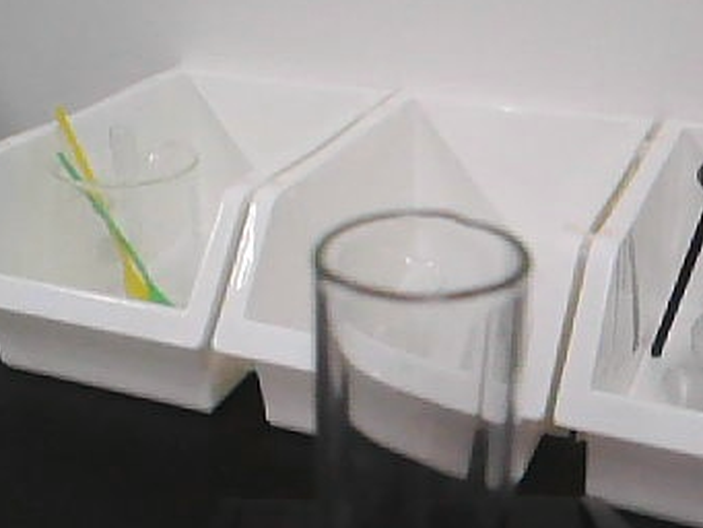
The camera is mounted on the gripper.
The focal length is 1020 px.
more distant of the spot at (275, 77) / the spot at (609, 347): the spot at (275, 77)
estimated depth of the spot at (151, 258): 0.568 m
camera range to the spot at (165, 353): 0.501 m
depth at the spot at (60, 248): 0.574 m
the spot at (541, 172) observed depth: 0.606 m
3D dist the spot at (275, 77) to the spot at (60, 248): 0.186 m
